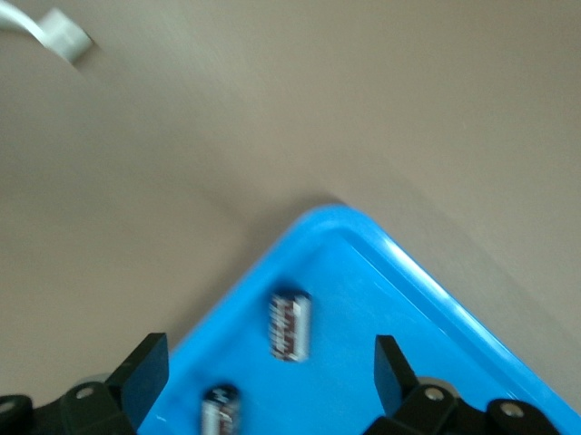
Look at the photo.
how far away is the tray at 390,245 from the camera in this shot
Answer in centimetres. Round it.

24

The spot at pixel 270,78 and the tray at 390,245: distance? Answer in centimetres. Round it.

15

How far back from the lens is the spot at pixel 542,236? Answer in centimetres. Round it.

27

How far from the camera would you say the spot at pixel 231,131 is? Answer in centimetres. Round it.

27

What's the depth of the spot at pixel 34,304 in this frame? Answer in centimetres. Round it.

29

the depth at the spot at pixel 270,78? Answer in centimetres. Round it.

26

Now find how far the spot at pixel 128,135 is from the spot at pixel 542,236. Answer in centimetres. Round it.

33

